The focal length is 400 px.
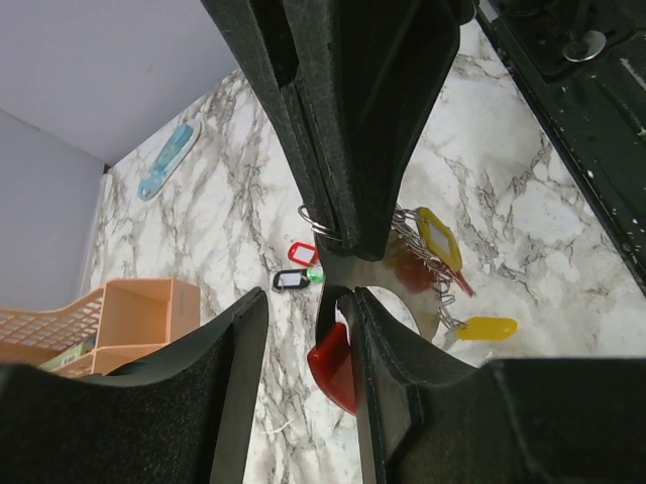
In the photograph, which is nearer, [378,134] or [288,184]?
[378,134]

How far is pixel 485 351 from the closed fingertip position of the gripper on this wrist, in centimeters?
19.9

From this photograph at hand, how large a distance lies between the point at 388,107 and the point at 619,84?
295mm

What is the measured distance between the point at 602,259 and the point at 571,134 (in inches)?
4.28

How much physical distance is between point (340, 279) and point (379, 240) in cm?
2.3

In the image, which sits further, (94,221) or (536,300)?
(94,221)

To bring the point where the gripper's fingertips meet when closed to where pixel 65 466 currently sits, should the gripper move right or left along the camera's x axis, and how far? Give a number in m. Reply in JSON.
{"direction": "left", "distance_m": 0.019}

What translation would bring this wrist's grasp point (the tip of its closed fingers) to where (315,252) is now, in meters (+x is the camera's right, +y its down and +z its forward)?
(-0.004, -0.013, 0.261)

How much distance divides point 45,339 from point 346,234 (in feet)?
2.069

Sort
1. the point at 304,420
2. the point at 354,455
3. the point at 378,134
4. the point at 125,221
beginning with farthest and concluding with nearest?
the point at 125,221
the point at 304,420
the point at 354,455
the point at 378,134

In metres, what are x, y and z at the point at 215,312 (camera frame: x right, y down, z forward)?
(-0.133, 0.077, 0.473)

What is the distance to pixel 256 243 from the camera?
0.477 meters

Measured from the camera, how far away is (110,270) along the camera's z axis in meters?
0.654

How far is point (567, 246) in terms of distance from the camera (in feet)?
0.942

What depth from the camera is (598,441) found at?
0.030 metres

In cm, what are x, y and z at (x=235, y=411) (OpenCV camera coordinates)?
(-2.2, 3.9, 9.4)

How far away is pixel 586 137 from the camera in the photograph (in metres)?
0.308

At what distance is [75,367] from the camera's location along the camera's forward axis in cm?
45.9

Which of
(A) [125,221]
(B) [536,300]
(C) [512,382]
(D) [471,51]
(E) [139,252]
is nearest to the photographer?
(C) [512,382]

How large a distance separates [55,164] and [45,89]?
0.141 metres

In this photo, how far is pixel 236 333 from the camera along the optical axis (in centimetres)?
9.8

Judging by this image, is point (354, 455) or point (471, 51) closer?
point (354, 455)

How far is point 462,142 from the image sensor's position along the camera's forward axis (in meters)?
0.369

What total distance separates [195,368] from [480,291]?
0.278 m

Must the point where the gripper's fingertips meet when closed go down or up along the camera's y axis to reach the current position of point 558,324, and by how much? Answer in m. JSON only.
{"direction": "down", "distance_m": 0.035}

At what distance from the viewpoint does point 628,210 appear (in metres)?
0.274

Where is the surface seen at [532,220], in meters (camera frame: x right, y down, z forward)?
(0.161, -0.021, 0.308)
